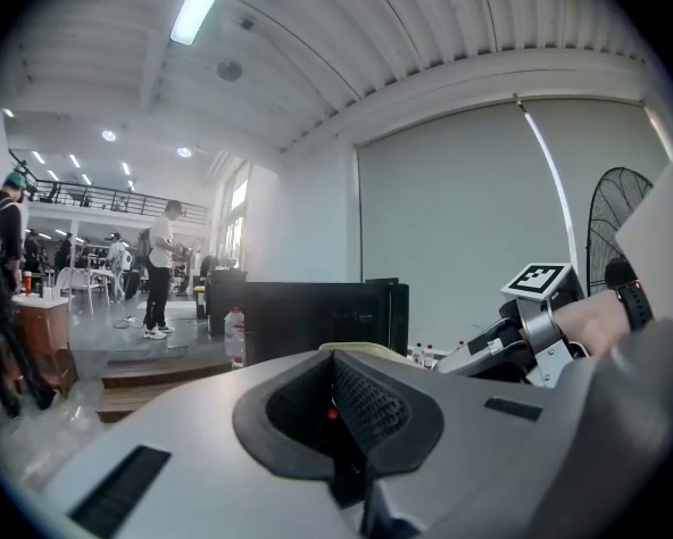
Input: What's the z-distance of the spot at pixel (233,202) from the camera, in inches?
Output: 159.9
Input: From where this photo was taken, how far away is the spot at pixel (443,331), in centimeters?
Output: 143.1
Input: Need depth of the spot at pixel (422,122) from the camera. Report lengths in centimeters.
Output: 156.9
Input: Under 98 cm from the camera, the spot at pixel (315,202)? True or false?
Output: false
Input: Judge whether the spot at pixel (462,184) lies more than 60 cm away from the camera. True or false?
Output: true
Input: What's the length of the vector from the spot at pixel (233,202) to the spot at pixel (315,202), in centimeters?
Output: 319.6
